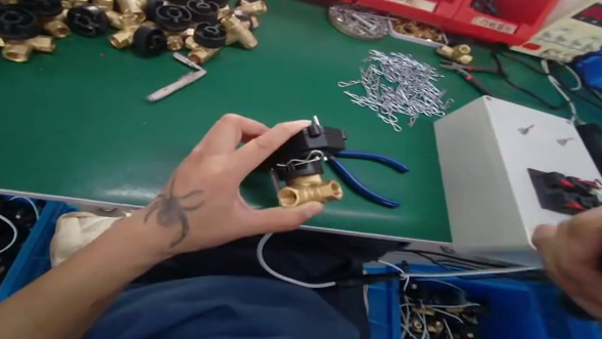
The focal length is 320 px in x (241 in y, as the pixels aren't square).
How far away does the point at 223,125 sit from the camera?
0.214m

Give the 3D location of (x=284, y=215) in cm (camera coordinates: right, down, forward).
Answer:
(-1.2, 3.8, 21.8)

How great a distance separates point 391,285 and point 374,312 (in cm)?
10.8

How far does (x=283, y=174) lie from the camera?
23.9cm

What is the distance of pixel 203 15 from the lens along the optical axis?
0.984 feet

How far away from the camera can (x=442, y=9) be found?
47.0cm

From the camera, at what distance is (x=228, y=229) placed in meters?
0.208

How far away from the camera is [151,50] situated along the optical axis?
0.973 ft

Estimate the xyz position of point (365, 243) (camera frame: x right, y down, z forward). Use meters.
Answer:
(0.070, 0.108, 0.401)

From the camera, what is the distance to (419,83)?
441 mm

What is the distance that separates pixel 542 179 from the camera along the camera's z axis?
1.021ft

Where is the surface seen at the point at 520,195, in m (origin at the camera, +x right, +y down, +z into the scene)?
(0.180, 0.026, 0.300)

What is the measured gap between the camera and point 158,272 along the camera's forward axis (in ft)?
1.017
